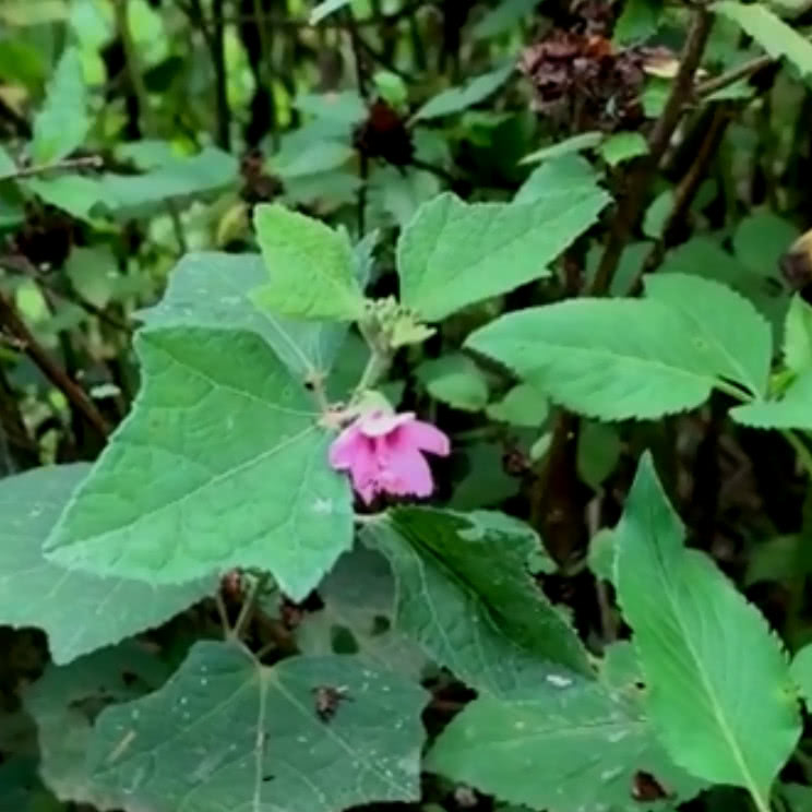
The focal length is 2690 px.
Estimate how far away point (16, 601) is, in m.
0.606
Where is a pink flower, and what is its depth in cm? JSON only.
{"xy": [387, 454], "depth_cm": 52.7}
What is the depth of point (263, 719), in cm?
62.4
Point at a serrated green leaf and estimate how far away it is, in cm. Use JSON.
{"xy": [702, 651], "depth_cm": 54.0}
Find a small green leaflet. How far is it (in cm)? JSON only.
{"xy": [258, 745], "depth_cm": 61.9}
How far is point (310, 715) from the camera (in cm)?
62.3
